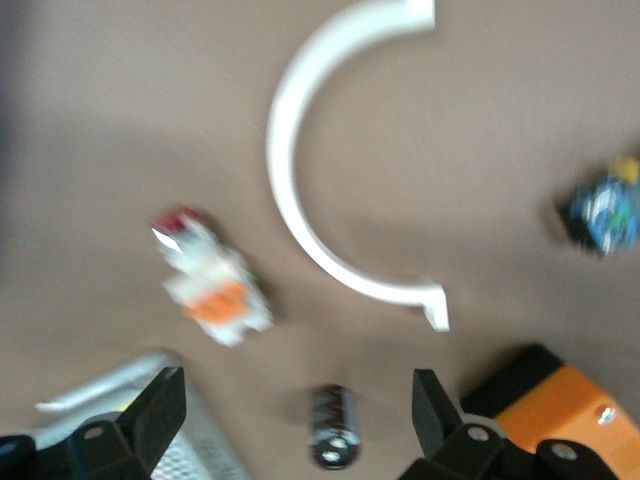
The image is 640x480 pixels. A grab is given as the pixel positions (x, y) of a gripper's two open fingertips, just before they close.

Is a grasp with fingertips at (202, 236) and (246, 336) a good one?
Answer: No

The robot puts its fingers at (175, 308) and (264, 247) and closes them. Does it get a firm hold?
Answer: Yes

